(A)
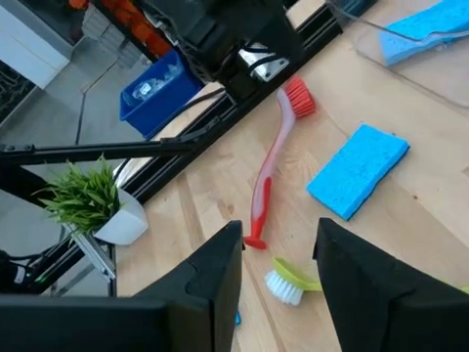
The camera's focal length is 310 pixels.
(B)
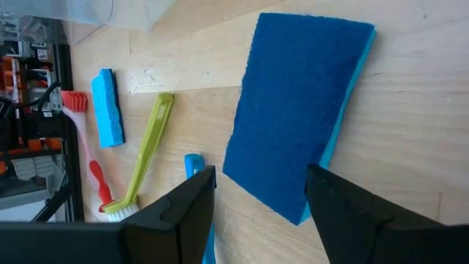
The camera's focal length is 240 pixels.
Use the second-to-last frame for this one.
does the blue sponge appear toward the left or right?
right
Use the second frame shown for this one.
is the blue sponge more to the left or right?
right
